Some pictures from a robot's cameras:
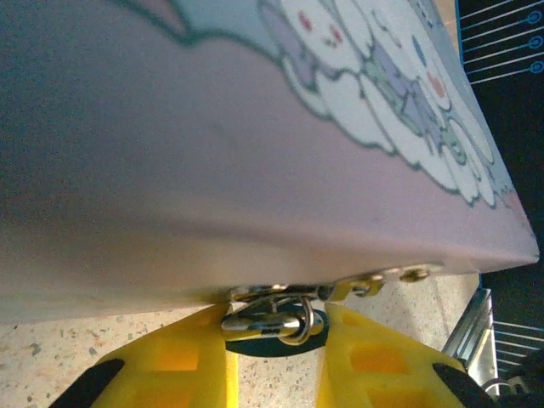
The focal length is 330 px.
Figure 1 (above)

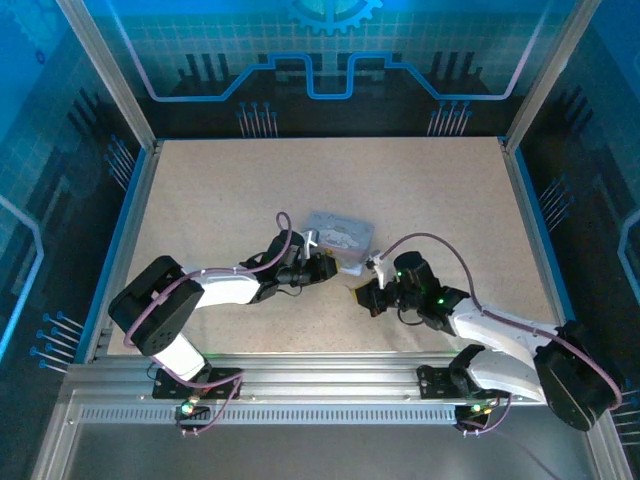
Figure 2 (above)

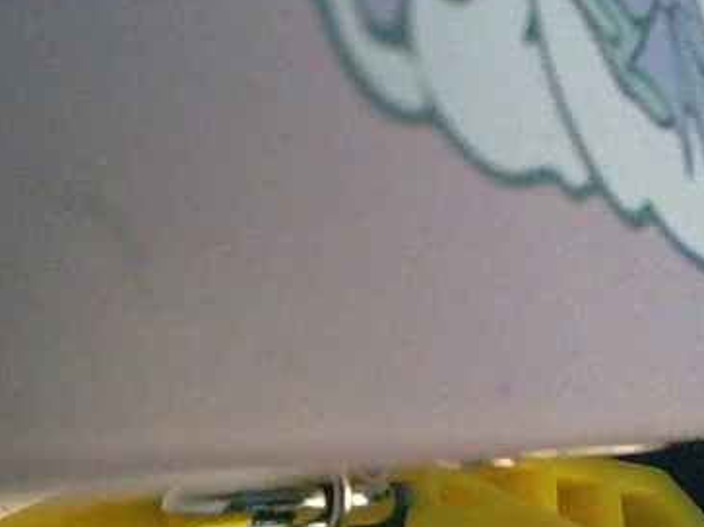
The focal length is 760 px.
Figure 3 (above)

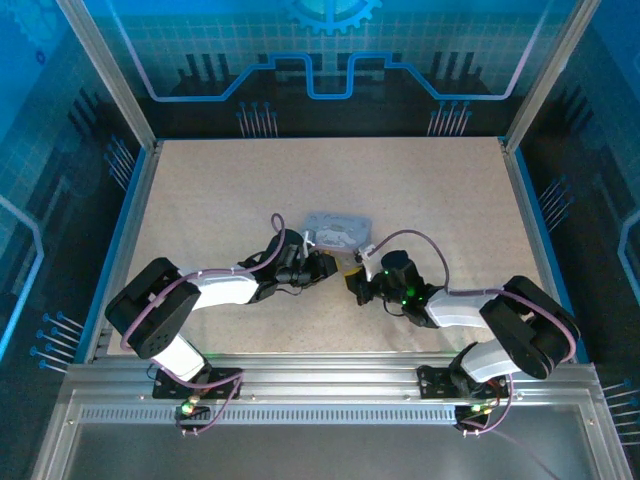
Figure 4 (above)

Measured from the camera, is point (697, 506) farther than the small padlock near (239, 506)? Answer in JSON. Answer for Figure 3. {"estimate": true}
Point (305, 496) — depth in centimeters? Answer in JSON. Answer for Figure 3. {"estimate_cm": 7.3}
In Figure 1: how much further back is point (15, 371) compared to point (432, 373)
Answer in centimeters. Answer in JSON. {"estimate_cm": 3.7}
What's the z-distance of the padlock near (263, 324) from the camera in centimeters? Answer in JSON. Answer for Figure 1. {"estimate_cm": 7.1}
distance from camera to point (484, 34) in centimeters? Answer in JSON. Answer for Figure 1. {"estimate_cm": 53.8}
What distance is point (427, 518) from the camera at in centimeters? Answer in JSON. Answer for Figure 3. {"estimate_cm": 7.7}
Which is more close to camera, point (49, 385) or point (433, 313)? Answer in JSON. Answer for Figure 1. {"estimate": "point (49, 385)"}
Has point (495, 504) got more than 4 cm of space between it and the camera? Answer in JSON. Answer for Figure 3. {"estimate": true}
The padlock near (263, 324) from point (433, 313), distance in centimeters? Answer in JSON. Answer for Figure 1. {"estimate_cm": 36.7}
